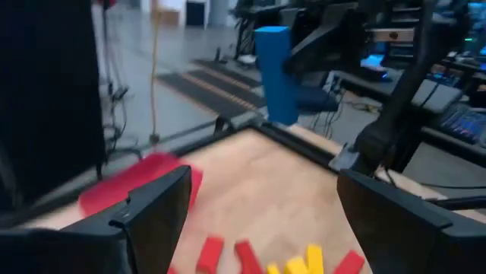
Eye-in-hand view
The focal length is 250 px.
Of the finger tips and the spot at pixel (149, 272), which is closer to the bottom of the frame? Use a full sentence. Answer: The spot at pixel (149, 272) is nearer the bottom of the frame than the finger tips.
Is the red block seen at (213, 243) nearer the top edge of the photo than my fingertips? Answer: No.
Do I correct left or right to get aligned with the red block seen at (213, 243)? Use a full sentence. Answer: Relative to the end effector, the red block seen at (213, 243) falls on the left.
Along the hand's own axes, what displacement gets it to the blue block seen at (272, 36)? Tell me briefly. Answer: Shift 0.5 inches right, 2.6 inches up and 4.8 inches forward.
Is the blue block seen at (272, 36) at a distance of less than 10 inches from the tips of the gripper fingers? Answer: Yes.
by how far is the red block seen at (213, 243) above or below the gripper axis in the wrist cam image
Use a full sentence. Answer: According to the wrist camera, the red block seen at (213, 243) sits relative to the claw's center line at 9.9 inches down.
